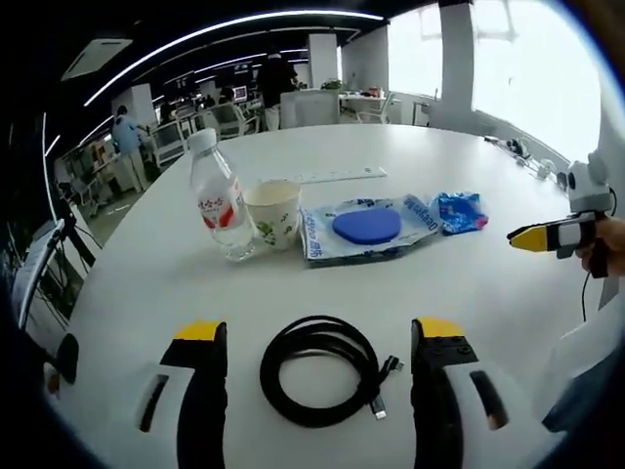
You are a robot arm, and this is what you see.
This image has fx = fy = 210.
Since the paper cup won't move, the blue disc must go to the left in the image to meet it.
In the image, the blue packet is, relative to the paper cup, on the right.
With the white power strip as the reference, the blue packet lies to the right in the picture.
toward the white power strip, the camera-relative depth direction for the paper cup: farther
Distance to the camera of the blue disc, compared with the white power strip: closer.
